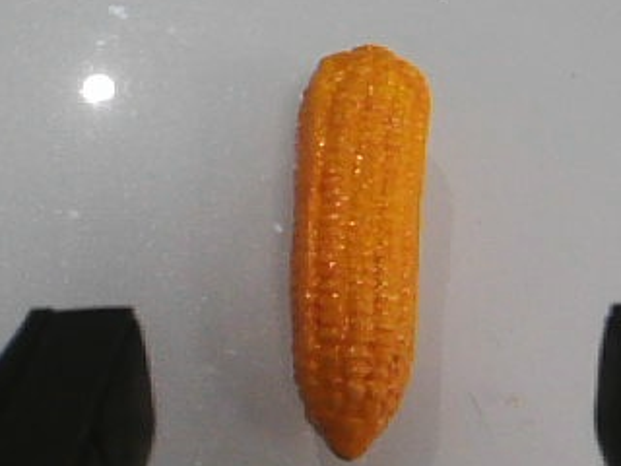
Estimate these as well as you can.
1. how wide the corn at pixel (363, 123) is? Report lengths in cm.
About 4.0 centimeters.
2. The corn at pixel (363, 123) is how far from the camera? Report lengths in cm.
31.4 centimeters, roughly.
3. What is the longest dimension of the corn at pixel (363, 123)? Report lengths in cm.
Estimated 13.5 centimeters.
